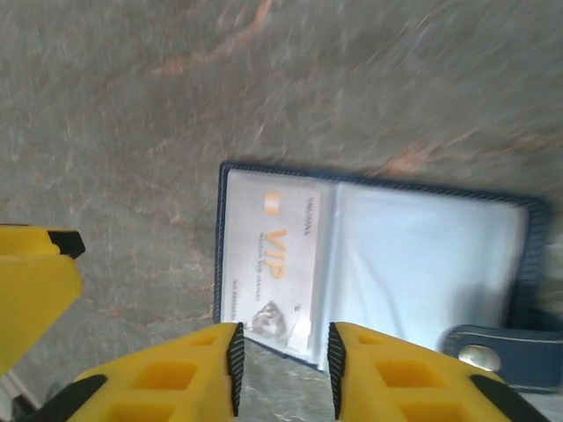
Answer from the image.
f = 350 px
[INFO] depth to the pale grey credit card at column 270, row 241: 7.1 inches.
